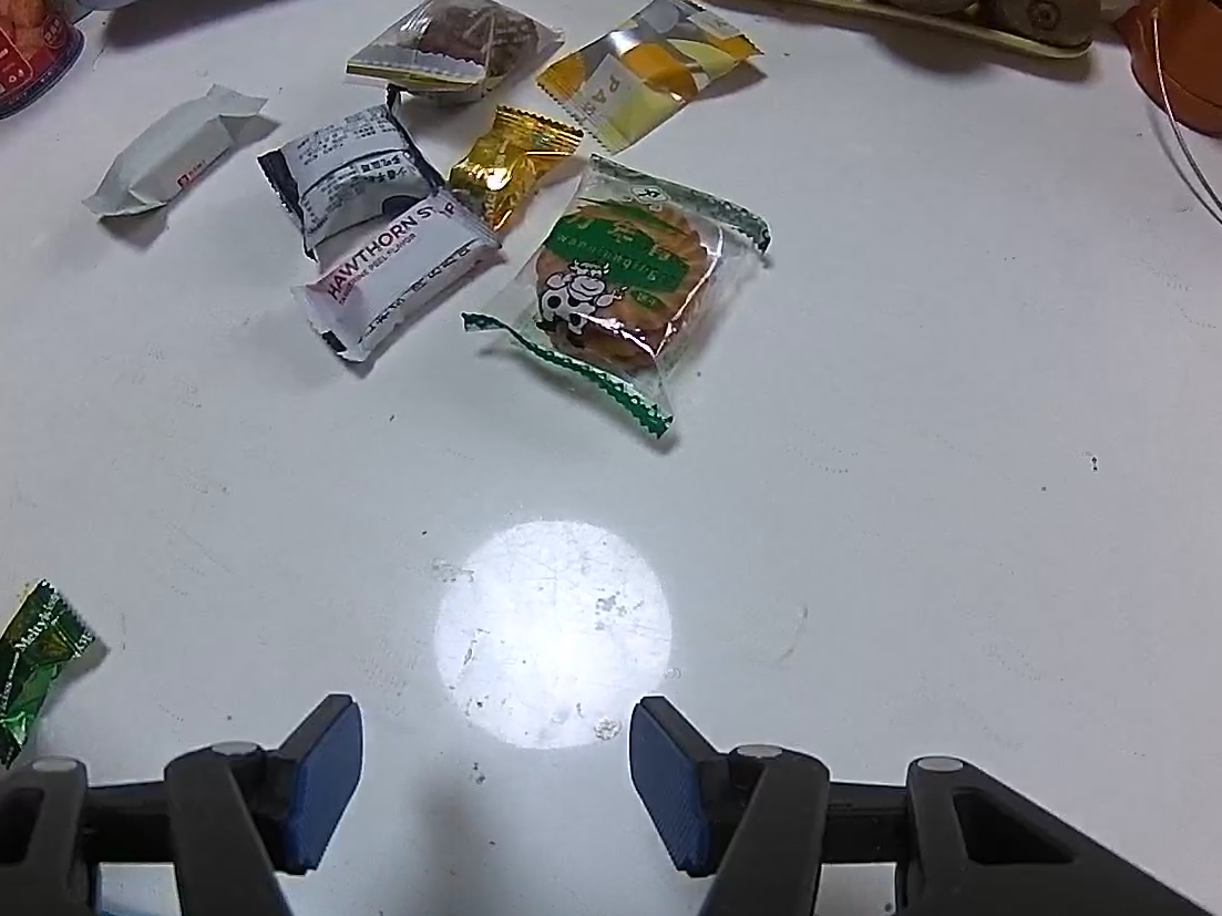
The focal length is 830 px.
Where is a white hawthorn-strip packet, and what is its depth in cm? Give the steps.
Location: (403, 264)
Edges: (319, 332), (473, 216)
Size in pixels = √((473 - 319)² + (332 - 216)²) = 193 px
Physical size ≈ 6.3 cm
Depth = focal length × physical size / size in pixels = 830 × 6.3 / 193 = 27.1 cm
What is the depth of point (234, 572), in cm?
24.4
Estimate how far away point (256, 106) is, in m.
0.301
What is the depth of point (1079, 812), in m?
0.174
